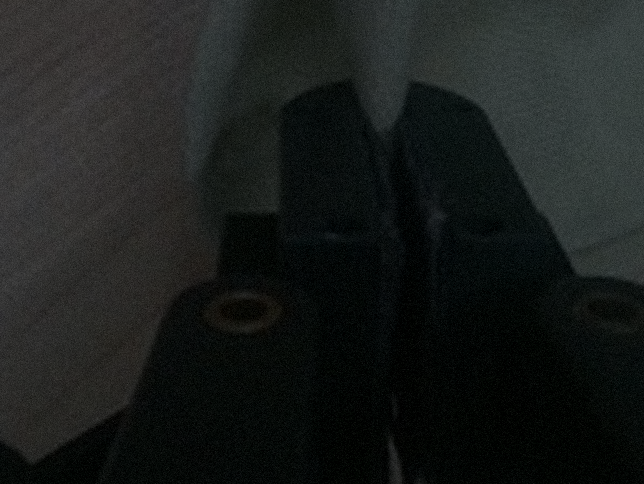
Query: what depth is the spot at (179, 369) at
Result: 6.6cm.
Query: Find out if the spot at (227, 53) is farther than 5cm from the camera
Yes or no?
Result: Yes.
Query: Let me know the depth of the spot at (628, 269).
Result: 10.1cm.
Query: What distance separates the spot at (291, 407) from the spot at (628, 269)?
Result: 5.2cm.
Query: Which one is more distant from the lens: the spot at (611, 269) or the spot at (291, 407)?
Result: The spot at (611, 269).
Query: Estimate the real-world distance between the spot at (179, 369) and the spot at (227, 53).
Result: 4.3cm.
